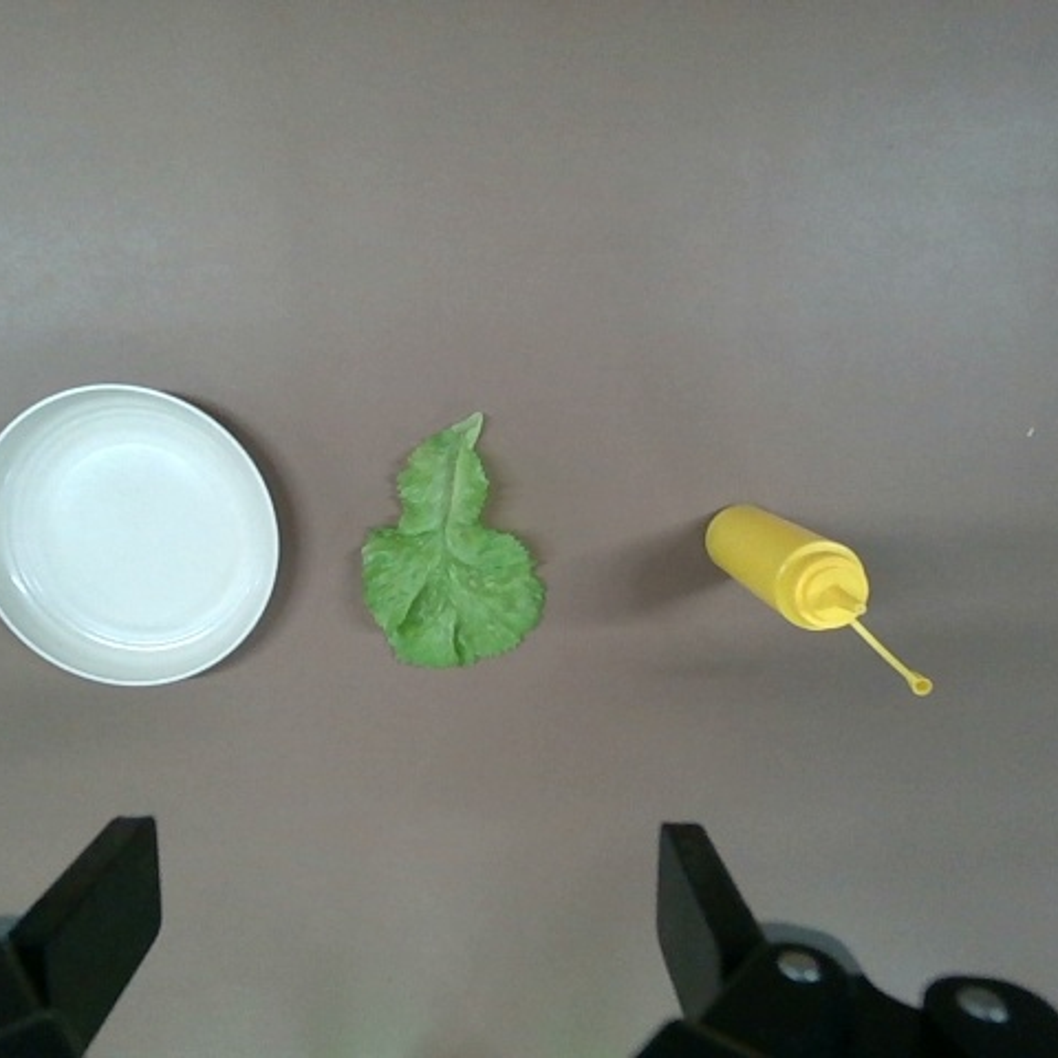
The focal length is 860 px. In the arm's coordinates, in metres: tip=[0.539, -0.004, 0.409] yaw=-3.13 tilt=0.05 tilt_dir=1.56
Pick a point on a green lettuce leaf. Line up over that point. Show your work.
Green lettuce leaf: pixel (455, 594)
Spot straight below the gripper: (450, 522)
Gap right in the image ≈ 0.002 m
Gap up in the image ≈ -0.049 m
Image right, in the arm's axes = (cos(yaw), sin(yaw)) = (cos(-3.13), sin(-3.13)) = (-1.000, -0.012)
Image up, in the arm's axes = (-sin(yaw), cos(yaw)) = (0.012, -1.000)
Move = gap right × image right + gap up × image up = 0.002 × (-1.000, -0.012) + (-0.049) × (0.012, -1.000) = (-0.003, 0.049) m
New position = tip + move = (0.539, -0.004) + (-0.003, 0.049) = (0.536, 0.045) m
Distance to move = √((-0.003)² + 0.049²) = 0.049 m
Lined up already (within 0.02 m)? 0.049 ≥ 0.02, so no
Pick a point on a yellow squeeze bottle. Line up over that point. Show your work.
Yellow squeeze bottle: pixel (799, 571)
Spot straight below the gripper: (450, 522)
Gap right in the image ≈ 0.179 m
Gap up in the image ≈ -0.008 m
Image right, in the arm's axes = (cos(yaw), sin(yaw)) = (cos(-3.13), sin(-3.13)) = (-1.000, -0.012)
Image up, in the arm's axes = (-sin(yaw), cos(yaw)) = (0.012, -1.000)
Move = gap right × image right + gap up × image up = 0.179 × (-1.000, -0.012) + (-0.008) × (0.012, -1.000) = (-0.179, 0.006) m
New position = tip + move = (0.539, -0.004) + (-0.179, 0.006) = (0.360, 0.002) m
Distance to move = √((-0.179)² + 0.006²) = 0.179 m
Lined up already (within 0.02 m)? 0.179 ≥ 0.02, so no
